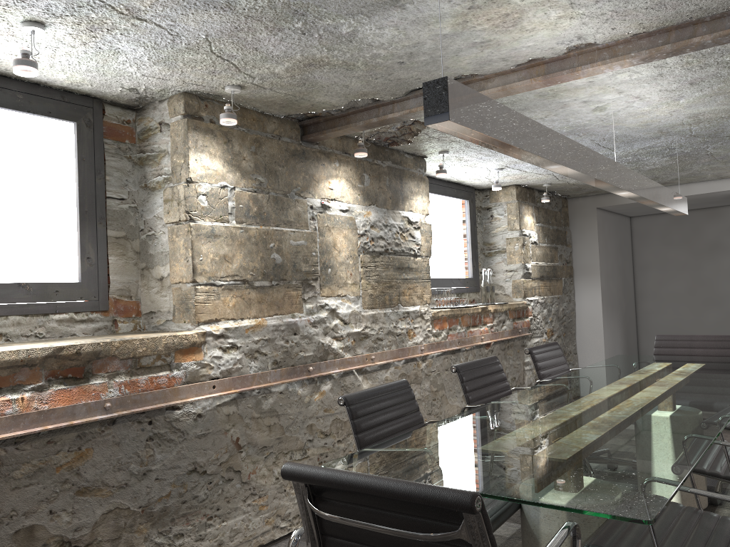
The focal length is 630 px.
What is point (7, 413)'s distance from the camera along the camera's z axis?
2.12m

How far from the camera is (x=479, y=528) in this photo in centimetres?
116

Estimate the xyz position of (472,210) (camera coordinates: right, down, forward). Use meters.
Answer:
(0.98, -0.58, 5.79)

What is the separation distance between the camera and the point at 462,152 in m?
4.33

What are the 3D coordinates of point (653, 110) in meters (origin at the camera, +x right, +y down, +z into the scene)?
(1.59, -0.90, 3.49)

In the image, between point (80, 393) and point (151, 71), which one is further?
point (151, 71)

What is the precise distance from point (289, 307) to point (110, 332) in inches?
34.3

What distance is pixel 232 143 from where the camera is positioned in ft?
9.94

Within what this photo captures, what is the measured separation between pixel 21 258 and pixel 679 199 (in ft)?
11.9

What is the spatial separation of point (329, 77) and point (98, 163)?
112 centimetres

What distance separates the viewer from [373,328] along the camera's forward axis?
12.6 feet

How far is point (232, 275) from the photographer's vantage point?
297 cm

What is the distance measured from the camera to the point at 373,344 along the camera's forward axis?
3.84 metres

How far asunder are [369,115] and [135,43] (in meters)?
1.26

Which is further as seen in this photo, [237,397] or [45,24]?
[237,397]

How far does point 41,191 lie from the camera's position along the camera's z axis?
105 inches

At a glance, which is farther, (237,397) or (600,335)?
(600,335)

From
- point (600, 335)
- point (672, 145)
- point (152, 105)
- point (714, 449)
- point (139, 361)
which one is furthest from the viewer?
point (600, 335)

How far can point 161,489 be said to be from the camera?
103 inches

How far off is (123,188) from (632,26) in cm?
227

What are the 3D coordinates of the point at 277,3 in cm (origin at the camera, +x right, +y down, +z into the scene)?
(-28, -87, 204)

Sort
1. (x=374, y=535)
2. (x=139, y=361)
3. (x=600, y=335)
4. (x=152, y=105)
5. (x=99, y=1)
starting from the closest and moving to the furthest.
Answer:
1. (x=374, y=535)
2. (x=99, y=1)
3. (x=139, y=361)
4. (x=152, y=105)
5. (x=600, y=335)

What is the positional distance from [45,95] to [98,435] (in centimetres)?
144
